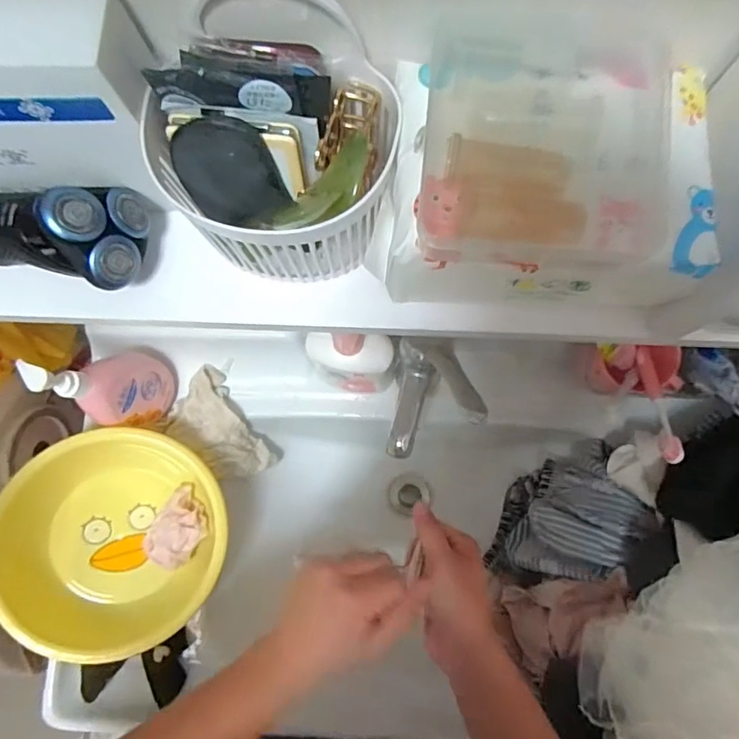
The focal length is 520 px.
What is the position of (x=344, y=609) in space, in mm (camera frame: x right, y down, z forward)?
(-18, 177, 383)

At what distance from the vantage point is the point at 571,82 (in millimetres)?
230

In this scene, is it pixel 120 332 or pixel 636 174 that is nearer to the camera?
pixel 636 174

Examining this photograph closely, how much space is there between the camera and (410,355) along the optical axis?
0.527 metres

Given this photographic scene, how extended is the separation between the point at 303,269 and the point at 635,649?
0.423 metres

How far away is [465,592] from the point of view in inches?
17.49

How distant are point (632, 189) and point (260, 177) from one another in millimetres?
172

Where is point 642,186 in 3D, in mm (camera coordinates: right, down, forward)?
(121, -81, 230)

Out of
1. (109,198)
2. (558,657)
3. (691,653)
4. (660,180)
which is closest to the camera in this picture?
(660,180)

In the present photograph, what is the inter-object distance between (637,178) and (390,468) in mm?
593

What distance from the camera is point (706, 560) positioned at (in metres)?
0.428

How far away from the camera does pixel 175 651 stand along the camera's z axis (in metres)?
0.588

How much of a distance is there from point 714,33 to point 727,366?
37.0cm

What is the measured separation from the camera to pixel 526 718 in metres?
0.407

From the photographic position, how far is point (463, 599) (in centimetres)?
44.2

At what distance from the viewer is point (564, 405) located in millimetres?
679

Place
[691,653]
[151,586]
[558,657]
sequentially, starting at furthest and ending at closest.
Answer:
1. [151,586]
2. [558,657]
3. [691,653]

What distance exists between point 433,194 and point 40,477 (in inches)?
19.91

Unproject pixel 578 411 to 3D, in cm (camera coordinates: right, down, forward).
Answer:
(26.9, 5.4, 67.2)

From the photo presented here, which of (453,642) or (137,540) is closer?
(453,642)

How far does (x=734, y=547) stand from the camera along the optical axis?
414 millimetres

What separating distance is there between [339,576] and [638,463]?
0.368 metres

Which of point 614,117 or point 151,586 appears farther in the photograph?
point 151,586
